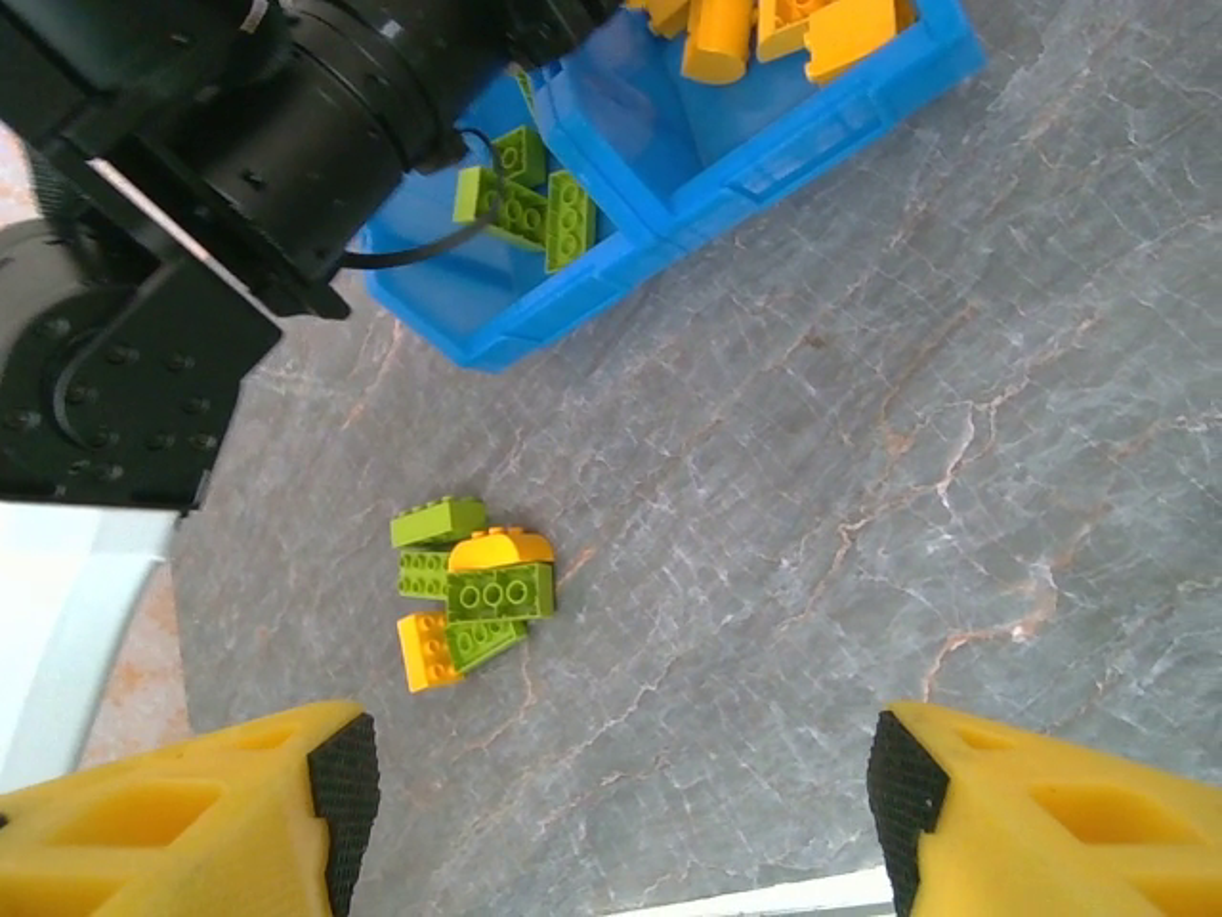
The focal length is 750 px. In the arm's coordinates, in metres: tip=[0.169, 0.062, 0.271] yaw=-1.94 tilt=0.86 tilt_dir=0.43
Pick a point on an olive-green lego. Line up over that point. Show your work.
Olive-green lego: pixel (569, 209)
Spot straight below the gripper: (1043, 593)
Offset right in the image: about -0.243 m
Offset up in the image: about 0.222 m
Image right, in the arm's axes = (cos(yaw), sin(yaw)) = (cos(-1.94), sin(-1.94)) = (-0.361, -0.933)
Image up, in the arm's axes = (-sin(yaw), cos(yaw)) = (0.933, -0.361)
Move = offset right * image right + offset up * image up = -0.243 * (-0.361, -0.933) + 0.222 * (0.933, -0.361) = (0.295, 0.147) m
Goal = tip + move = (0.169, 0.062) + (0.295, 0.147) = (0.464, 0.209) m
Distance to move = sqrt(0.295^2 + 0.147^2) = 0.330 m
Lined up before moving (within 0.02 m)? 0.330 >= 0.02, so no
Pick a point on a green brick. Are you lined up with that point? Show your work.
Green brick: pixel (447, 520)
Spot straight below the gripper: (1043, 593)
Offset right in the image: about -0.329 m
Offset up in the image: about 0.033 m
Image right, in the arm's axes = (cos(yaw), sin(yaw)) = (cos(-1.94), sin(-1.94)) = (-0.361, -0.933)
Image up, in the arm's axes = (-sin(yaw), cos(yaw)) = (0.933, -0.361)
Move = offset right * image right + offset up * image up = -0.329 * (-0.361, -0.933) + 0.033 * (0.933, -0.361) = (0.150, 0.295) m
Goal = tip + move = (0.169, 0.062) + (0.150, 0.295) = (0.319, 0.357) m
Distance to move = sqrt(0.150^2 + 0.295^2) = 0.331 m
Lined up (within 0.02 m)? 0.331 >= 0.02, so no
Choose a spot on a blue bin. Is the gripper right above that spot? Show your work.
Blue bin: pixel (680, 157)
Spot straight below the gripper: (1043, 593)
Offset right in the image: about -0.149 m
Offset up in the image: about 0.219 m
Image right, in the arm's axes = (cos(yaw), sin(yaw)) = (cos(-1.94), sin(-1.94)) = (-0.361, -0.933)
Image up, in the arm's axes = (-sin(yaw), cos(yaw)) = (0.933, -0.361)
Move = offset right * image right + offset up * image up = -0.149 * (-0.361, -0.933) + 0.219 * (0.933, -0.361) = (0.258, 0.060) m
Goal = tip + move = (0.169, 0.062) + (0.258, 0.060) = (0.427, 0.122) m
Distance to move = sqrt(0.258^2 + 0.060^2) = 0.265 m
Lined up (within 0.02 m)? 0.265 >= 0.02, so no
